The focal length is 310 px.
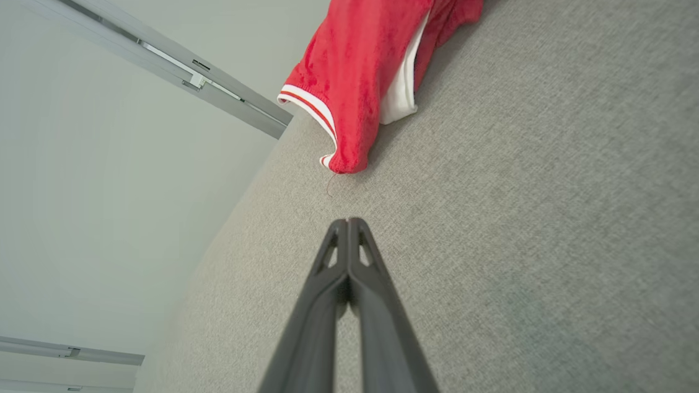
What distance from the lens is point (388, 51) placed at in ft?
0.61

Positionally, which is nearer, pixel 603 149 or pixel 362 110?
pixel 603 149

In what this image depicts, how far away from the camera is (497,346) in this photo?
0.13 metres

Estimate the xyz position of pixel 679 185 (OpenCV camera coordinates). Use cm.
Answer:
(11.9, -0.4, 10.9)

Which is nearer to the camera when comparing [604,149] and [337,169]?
[604,149]

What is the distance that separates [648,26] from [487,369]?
0.17 m

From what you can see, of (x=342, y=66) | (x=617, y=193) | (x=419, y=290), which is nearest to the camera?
(x=617, y=193)

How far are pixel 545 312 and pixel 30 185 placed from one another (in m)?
0.83

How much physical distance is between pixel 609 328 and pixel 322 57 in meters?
0.24

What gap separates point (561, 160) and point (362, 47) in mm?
133

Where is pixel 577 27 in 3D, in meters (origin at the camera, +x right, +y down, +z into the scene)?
(0.116, -0.086, 0.157)

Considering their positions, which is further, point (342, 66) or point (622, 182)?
point (342, 66)

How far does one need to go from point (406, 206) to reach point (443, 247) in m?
0.04

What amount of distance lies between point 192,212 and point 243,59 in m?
0.38

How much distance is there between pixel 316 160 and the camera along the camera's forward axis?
291 mm

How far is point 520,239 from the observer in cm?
14.0

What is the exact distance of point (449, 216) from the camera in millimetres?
167

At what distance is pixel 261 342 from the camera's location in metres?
0.25

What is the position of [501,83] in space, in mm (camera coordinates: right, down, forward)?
(85, -63, 175)

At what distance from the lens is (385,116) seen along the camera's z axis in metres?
0.22

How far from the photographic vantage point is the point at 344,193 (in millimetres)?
238

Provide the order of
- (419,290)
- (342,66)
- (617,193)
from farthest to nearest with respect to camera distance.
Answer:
(342,66) > (419,290) > (617,193)

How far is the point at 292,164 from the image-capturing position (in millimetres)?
327
